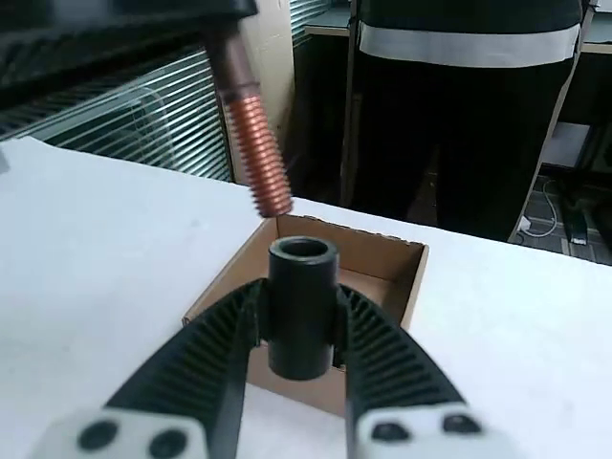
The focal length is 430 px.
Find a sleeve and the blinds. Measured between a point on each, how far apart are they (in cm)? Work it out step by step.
Sleeve: at (303, 306), depth: about 12.5 cm
Blinds: at (177, 105), depth: about 104.0 cm
Difference in the image plane: about 45.8 cm
Depth difference = 104.0 - 12.5 = 91.5 cm
Distance = sqrt(difference in the image plane^2 + depth difference^2) = sqrt(45.8^2 + 91.5^2) = 102.3 cm
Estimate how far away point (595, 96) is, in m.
1.44
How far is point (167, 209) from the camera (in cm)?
50.9
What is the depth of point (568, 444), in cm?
29.1
